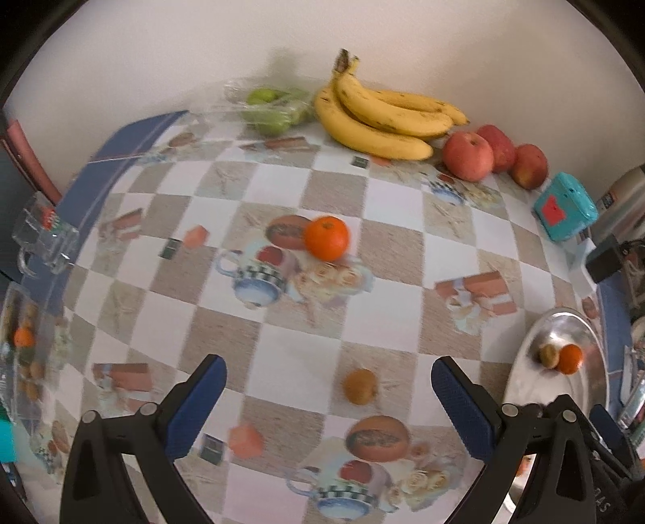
> Determine whether the small brown kiwi at (360,386) is positioned farther from the camera than the checked tablecloth at (281,169).
Nope.
> Could you work out the distance between the checked tablecloth at (281,169) and the loose orange at (326,237) in millimeters? Digits only.
133
> If I'm looking through this camera, how far away is the loose orange at (326,237) in millimeters? Digits only.
202
